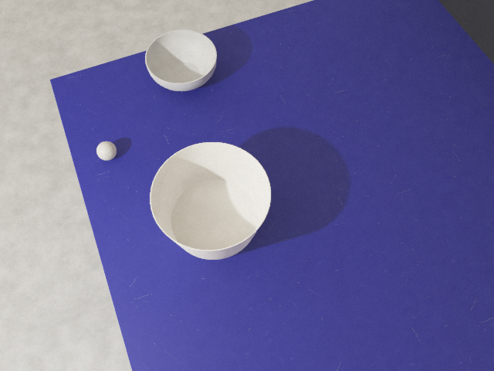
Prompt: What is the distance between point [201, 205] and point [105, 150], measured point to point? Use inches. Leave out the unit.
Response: 8.9

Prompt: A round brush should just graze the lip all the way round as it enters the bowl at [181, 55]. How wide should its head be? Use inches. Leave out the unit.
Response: 6.0

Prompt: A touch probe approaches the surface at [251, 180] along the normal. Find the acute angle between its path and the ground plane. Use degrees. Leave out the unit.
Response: 11

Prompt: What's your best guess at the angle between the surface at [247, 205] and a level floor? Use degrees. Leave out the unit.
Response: 0

